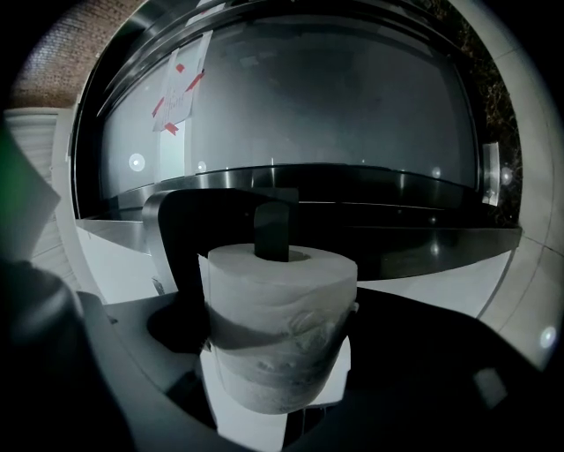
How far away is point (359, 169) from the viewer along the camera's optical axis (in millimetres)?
304

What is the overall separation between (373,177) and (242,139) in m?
0.375

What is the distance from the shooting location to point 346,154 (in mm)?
304

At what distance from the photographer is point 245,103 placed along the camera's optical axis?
0.994 feet

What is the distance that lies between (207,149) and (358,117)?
45.1cm

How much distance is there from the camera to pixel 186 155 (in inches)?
14.71

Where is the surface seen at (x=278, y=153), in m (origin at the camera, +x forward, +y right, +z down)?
(0.333, -0.010, -0.195)

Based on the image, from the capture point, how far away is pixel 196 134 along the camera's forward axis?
348 mm

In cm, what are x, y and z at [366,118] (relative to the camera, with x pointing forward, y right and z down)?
(26.4, 22.3, -28.4)

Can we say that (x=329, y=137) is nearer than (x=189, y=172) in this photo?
Yes

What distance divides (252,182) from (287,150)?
13.0 centimetres

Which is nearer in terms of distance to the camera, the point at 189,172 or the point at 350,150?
the point at 350,150

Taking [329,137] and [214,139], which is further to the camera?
[214,139]

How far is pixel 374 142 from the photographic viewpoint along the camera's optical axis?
0.916 feet

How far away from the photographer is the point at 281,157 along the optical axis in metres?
0.336

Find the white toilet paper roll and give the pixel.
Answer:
[278,318]

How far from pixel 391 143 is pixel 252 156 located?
0.392 metres

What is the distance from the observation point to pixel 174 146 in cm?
37.1
